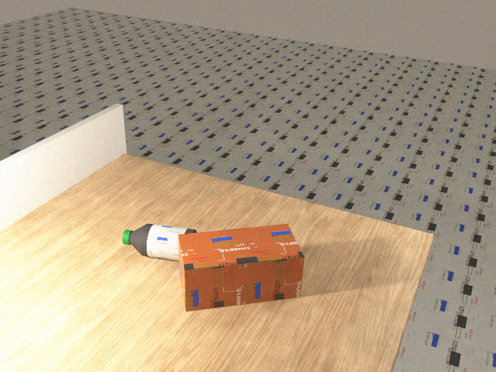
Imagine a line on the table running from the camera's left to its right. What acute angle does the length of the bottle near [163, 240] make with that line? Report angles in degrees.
around 10°

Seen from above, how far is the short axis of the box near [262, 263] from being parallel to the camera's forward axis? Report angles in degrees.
around 12°

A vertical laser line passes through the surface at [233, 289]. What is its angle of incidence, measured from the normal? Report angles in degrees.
around 90°

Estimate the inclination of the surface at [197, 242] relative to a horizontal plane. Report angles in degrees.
around 0°

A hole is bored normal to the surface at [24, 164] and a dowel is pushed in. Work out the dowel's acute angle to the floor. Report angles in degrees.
around 0°

